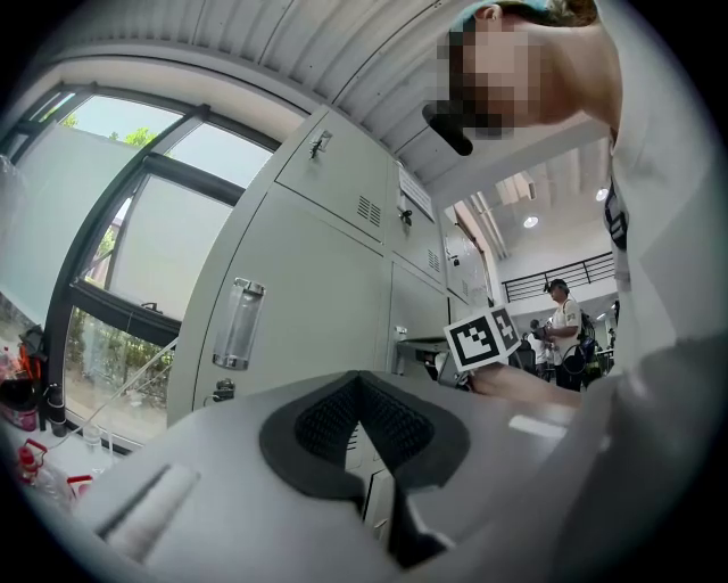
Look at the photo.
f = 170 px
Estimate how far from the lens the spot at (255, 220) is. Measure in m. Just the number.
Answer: 0.216
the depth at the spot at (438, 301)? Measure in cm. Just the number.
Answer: 50.3
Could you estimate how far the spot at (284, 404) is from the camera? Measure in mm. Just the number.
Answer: 66
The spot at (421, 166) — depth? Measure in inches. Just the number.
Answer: 60.2
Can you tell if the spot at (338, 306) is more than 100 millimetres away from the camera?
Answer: yes
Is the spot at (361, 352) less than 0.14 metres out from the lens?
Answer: no
